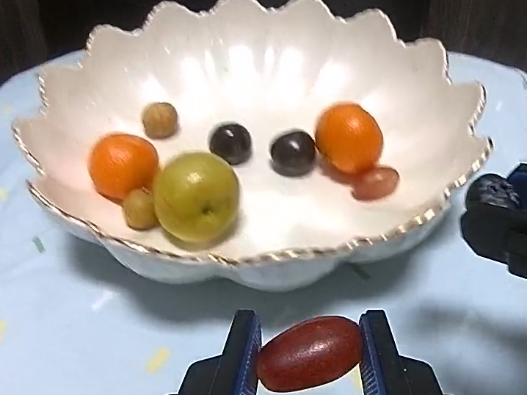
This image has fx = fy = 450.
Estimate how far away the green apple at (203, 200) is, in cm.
23.5
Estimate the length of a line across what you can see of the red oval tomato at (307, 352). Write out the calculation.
True size ≈ 1.8 cm
Endpoints: (298, 323), (319, 386)
Size in the image = √((319 - 298)² + (386 - 323)²) = 66 px
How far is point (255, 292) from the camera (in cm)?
23.1
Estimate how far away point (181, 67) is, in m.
0.340
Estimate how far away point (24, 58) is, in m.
0.620
